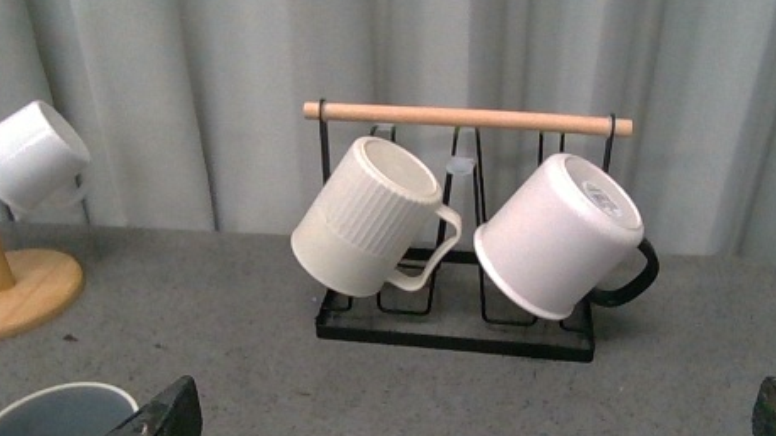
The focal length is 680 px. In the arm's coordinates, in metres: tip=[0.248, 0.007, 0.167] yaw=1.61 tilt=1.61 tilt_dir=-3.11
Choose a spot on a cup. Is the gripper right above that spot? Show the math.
Cup: at (379, 196)
Where the gripper would land: below the picture
Offset right in the picture ~ -0.031 m
Offset up in the picture ~ 0.350 m
Picture right, in the arm's axes = (cos(yaw), sin(yaw)) = (cos(1.61), sin(1.61)) = (-0.039, 0.999)
Picture up, in the arm's axes = (-sin(yaw), cos(yaw)) = (-0.999, -0.039)
Move = offset right * picture right + offset up * picture up = -0.031 * (-0.039, 0.999) + 0.350 * (-0.999, -0.039) = (-0.348, -0.045) m
New position = tip + move = (0.248, 0.007) + (-0.348, -0.045) = (-0.100, -0.038) m
Distance to move = sqrt((-0.348)**2 + (-0.045)**2) = 0.351 m
Lined up (within 0.02 m)? 0.351 >= 0.02, so no
